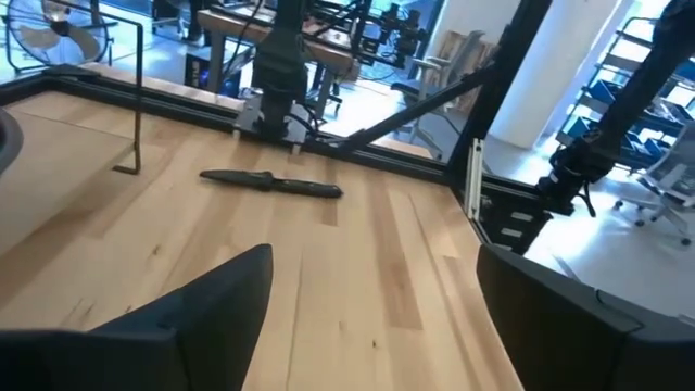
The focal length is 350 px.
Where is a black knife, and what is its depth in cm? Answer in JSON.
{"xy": [258, 180], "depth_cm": 49.7}
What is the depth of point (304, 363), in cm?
29.3
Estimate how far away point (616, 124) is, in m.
0.61
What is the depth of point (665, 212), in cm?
338.6
